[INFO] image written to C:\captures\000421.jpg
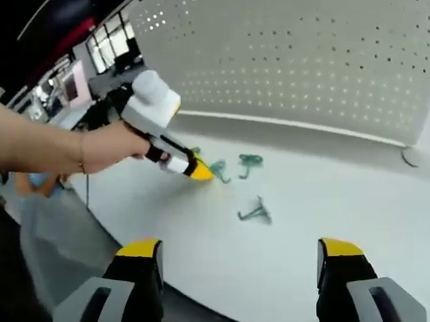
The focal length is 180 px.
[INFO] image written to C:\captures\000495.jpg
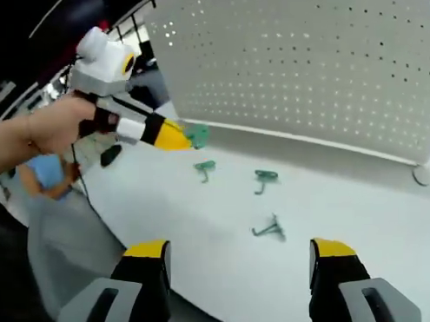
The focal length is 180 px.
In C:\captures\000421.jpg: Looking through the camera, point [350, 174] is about 0.247 m away.
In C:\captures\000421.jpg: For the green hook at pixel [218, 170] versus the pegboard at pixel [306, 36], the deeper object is the green hook.
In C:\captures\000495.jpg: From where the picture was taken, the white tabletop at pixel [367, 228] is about 0.193 m away.
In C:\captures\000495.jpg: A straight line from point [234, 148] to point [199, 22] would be 0.304 m long.
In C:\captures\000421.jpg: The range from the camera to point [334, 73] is 0.245 m.
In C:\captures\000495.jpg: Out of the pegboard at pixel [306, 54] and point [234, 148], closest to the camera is the pegboard at pixel [306, 54].
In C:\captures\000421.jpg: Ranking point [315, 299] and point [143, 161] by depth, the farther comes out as point [143, 161].
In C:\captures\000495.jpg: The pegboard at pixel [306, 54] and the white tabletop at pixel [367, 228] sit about 0.304 m from each other.
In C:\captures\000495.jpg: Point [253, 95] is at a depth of 0.376 m.
